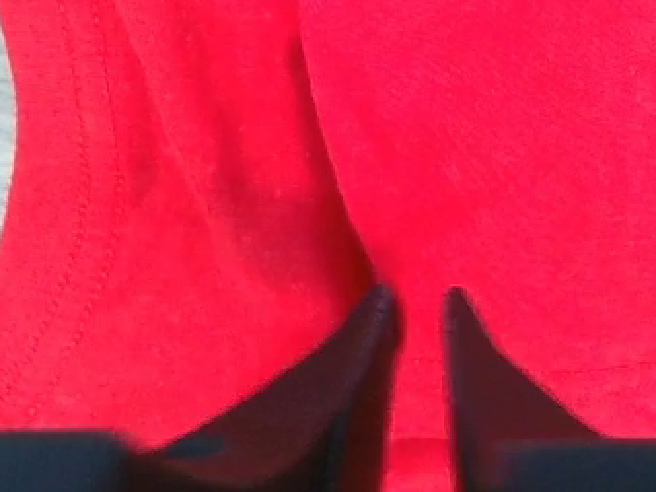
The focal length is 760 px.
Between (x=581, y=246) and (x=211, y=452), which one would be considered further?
(x=581, y=246)

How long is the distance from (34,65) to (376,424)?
0.359 ft

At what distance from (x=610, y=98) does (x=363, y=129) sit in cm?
5.7

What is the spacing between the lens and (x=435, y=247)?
0.18m

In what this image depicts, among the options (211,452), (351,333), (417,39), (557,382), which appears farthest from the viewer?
(557,382)

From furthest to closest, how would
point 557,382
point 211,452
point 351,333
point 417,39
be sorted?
point 557,382 > point 417,39 > point 351,333 > point 211,452

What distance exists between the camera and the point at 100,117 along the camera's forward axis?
0.17m

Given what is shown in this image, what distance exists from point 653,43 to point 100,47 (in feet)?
0.40

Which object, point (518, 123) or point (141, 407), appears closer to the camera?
point (518, 123)

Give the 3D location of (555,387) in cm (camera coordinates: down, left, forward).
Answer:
(3.7, -5.9, 19.1)

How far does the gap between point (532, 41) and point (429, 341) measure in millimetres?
75

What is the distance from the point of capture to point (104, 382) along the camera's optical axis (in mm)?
194

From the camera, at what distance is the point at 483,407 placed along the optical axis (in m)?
0.09

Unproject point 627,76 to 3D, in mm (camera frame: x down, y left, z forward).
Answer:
(-38, -68, 164)

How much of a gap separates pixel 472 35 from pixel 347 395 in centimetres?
9.8

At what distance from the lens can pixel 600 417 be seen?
7.62 inches

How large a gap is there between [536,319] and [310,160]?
68mm

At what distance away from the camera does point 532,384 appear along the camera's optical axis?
94 mm

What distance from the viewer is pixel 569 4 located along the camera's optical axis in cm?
15.9

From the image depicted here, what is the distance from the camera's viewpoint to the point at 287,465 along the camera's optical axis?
0.221ft

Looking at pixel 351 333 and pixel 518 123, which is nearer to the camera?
pixel 351 333

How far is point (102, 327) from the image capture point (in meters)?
0.19

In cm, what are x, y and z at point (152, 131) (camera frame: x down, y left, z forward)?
(-2.5, 3.8, 17.3)
